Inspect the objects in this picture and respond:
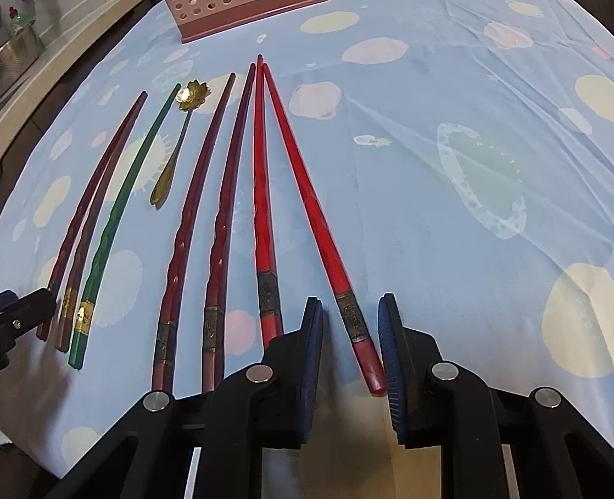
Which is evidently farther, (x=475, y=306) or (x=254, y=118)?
(x=254, y=118)

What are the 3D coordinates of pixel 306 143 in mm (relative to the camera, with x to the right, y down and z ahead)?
(-1, -58, 181)

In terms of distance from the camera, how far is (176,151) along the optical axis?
0.213 m

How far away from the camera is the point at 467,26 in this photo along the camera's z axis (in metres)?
0.208

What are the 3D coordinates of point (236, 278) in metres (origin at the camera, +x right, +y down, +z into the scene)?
(-0.032, 0.013, 0.150)

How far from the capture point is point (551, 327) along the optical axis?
10.1 centimetres

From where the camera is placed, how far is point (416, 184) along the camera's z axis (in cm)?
14.9

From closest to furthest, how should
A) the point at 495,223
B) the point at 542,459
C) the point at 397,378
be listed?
1. the point at 542,459
2. the point at 397,378
3. the point at 495,223

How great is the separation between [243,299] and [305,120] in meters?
0.111

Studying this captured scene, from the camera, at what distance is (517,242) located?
121 mm

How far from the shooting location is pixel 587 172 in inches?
4.89

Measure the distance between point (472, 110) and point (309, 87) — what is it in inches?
4.20

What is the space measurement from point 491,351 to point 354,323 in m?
0.052

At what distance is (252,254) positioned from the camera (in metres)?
0.154

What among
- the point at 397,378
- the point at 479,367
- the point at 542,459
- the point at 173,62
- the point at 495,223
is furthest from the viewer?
the point at 173,62

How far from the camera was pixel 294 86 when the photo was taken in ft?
0.702

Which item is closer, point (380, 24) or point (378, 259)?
point (378, 259)

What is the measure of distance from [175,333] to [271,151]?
109mm

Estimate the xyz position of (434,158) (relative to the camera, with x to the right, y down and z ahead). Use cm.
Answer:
(6.1, -4.4, 15.3)

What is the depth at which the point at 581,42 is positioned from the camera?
0.569 ft

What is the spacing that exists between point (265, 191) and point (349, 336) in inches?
3.33

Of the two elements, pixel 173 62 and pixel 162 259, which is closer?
pixel 162 259

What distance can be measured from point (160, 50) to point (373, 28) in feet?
0.880
